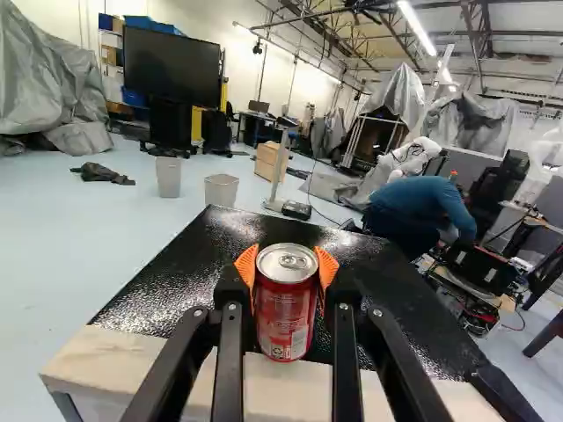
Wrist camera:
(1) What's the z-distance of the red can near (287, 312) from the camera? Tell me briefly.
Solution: Along the camera's viewing axis, the red can near (287, 312) is 18.2 centimetres out.
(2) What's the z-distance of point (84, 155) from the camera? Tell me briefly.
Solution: Along the camera's viewing axis, point (84, 155) is 297.0 centimetres out.
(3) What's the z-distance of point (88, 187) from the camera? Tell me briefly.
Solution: Along the camera's viewing axis, point (88, 187) is 209.3 centimetres out.
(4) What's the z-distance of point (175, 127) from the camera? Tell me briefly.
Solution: Along the camera's viewing axis, point (175, 127) is 373.1 centimetres out.
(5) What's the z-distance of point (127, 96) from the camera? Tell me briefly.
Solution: Along the camera's viewing axis, point (127, 96) is 424.3 centimetres out.
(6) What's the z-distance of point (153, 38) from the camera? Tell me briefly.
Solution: Along the camera's viewing axis, point (153, 38) is 299.9 centimetres out.
